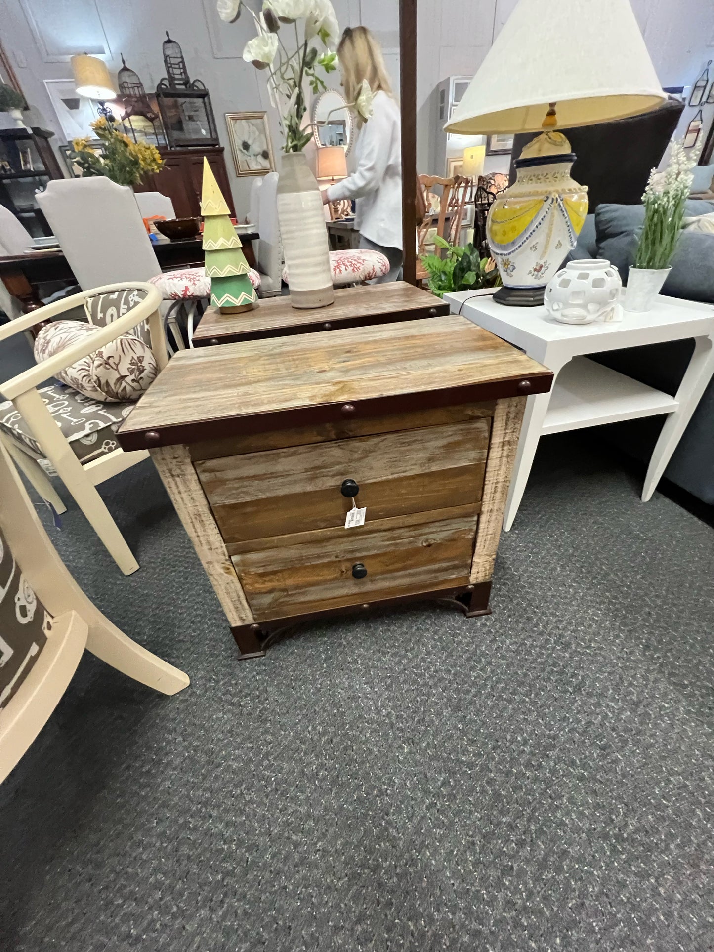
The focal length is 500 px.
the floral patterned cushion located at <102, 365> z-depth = 5.0 feet
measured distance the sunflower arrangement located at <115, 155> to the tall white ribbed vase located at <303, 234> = 6.8 feet
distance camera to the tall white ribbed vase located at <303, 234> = 4.5 feet
